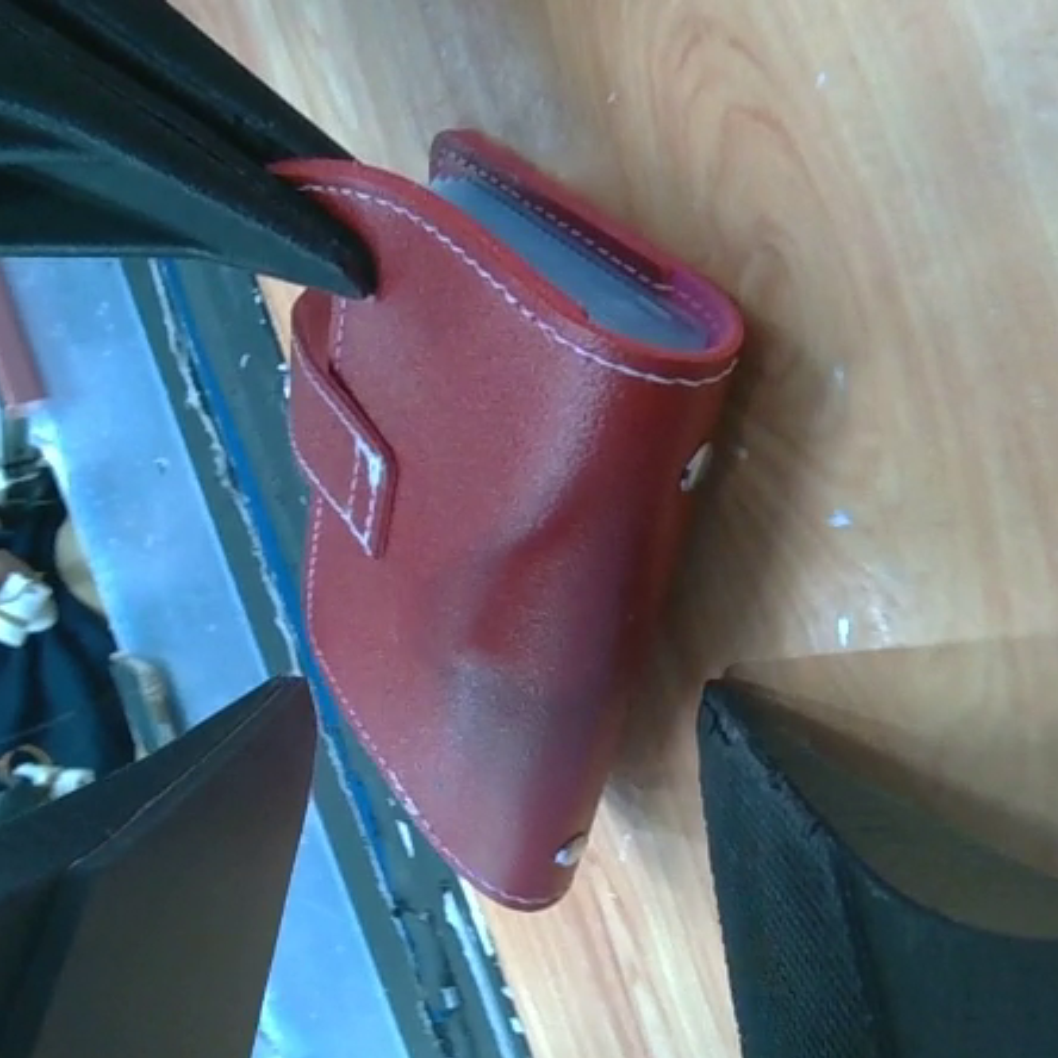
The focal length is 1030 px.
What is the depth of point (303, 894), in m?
0.448
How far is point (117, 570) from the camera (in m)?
0.619
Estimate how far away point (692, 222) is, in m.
0.124
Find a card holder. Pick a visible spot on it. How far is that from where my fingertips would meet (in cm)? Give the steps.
Where the fingertips would meet: pixel (497, 701), depth ≈ 14.9 cm
Card holder: pixel (508, 387), depth ≈ 12.2 cm
Forward = object depth − fingertip depth = 12.2 − 14.9 = -2.7 cm
Right of the fingertips ≈ 0.2 cm
Down from the fingertips ≈ -4.1 cm
Distance = √(forward² + right² + down²) = √((-2.7)² + 0.2² + (-4.1)²) = 4.9 cm
